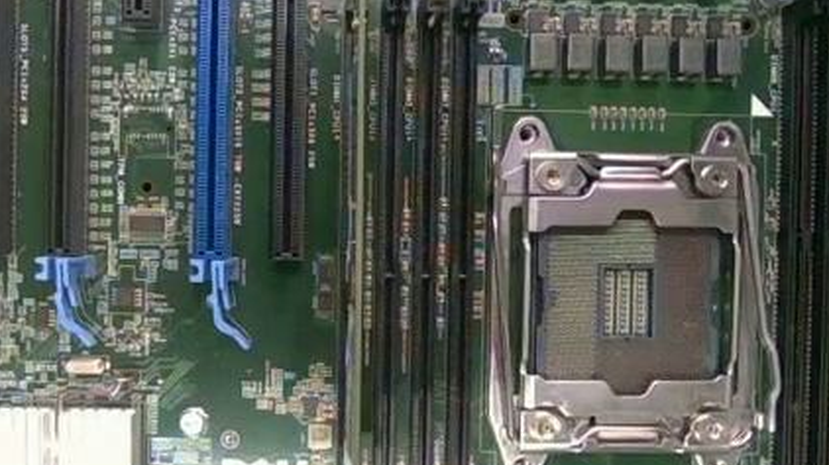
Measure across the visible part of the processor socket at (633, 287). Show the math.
Actual span ≈ 8.3 cm
Edge pixels: (633, 155), (633, 452)
Apparent span = 452 - 155 = 297 px
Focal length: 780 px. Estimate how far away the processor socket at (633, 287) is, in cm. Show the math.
Depth = focal length * actual span / apparent span = 780 * 8.3 / 297 = 21.8 cm
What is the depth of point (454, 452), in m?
0.218
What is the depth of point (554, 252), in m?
0.216
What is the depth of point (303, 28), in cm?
21.5
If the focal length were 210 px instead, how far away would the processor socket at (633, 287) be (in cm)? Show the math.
Depth = focal length * actual span / apparent span = 210 * 8.3 / 297 = 5.9 cm
